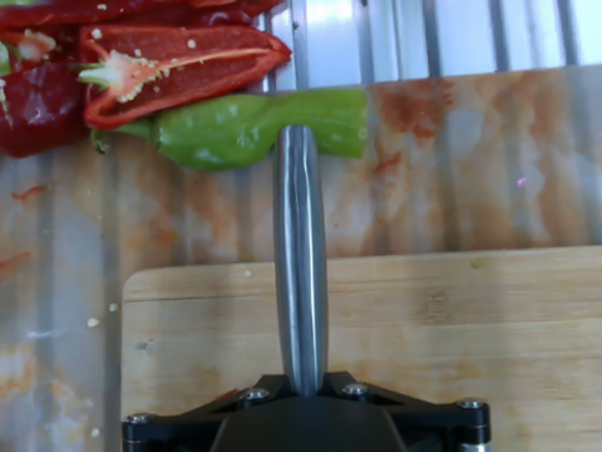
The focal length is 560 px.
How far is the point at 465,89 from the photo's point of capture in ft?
1.12

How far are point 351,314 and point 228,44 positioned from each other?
173 mm

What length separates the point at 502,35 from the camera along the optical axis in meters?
0.34

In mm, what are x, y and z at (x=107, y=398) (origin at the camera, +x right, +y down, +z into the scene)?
(-111, 99, 327)

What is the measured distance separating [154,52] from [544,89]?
0.748ft

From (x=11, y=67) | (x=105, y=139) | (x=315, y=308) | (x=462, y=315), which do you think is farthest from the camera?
(x=105, y=139)

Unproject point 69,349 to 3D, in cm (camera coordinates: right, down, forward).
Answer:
(-13.5, 7.2, 33.4)

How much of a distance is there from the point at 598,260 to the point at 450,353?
3.70 inches

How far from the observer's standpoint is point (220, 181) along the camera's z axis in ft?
1.13

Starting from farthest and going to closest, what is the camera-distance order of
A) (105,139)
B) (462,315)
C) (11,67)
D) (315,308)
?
(105,139)
(11,67)
(462,315)
(315,308)

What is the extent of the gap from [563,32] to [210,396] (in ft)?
0.97

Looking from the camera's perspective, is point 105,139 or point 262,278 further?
point 105,139

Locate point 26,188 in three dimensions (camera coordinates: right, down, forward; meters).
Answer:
(-0.168, -0.023, 0.353)

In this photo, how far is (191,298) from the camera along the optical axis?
317 millimetres

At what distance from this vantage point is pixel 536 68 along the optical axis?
0.34 m

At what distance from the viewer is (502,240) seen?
1.065 feet

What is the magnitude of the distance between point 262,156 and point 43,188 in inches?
5.50

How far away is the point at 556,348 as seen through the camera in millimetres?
297

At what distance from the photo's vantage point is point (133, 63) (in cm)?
31.4

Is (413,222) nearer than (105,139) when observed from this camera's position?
Yes

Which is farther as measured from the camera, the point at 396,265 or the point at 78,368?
the point at 78,368

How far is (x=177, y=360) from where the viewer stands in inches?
12.26

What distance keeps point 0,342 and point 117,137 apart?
0.14 metres
